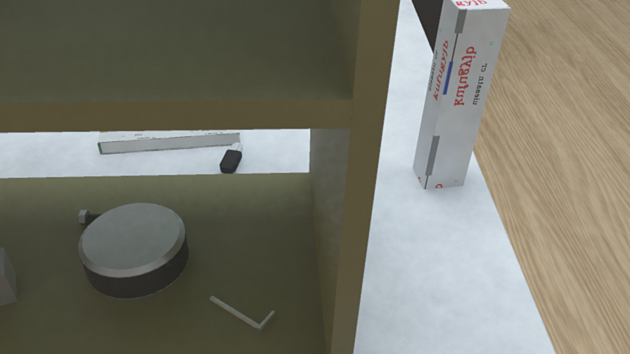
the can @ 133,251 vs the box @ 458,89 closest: The can.
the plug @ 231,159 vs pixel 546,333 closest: Pixel 546,333.
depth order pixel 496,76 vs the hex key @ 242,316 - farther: Pixel 496,76.
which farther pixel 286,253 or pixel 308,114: Pixel 286,253.
